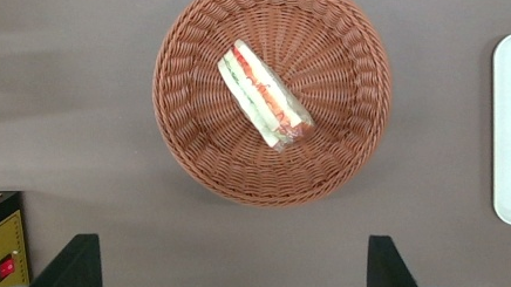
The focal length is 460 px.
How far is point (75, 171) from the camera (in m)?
0.642
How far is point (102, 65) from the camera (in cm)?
61.9
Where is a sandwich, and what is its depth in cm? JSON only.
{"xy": [263, 95], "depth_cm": 52.1}
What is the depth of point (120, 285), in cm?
66.6
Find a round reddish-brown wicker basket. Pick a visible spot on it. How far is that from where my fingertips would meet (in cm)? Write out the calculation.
Where the fingertips would meet: at (237, 241), depth ≈ 16.3 cm
Round reddish-brown wicker basket: at (185, 125), depth ≈ 59.6 cm
Forward = object depth - fingertip depth = 59.6 - 16.3 = 43.3 cm
Right of the fingertips ≈ -10.0 cm
Down from the fingertips ≈ -1.4 cm
Total distance = sqrt(forward^2 + right^2 + down^2) = sqrt(43.3^2 + (-10.0)^2 + (-1.4)^2) = 44.5 cm
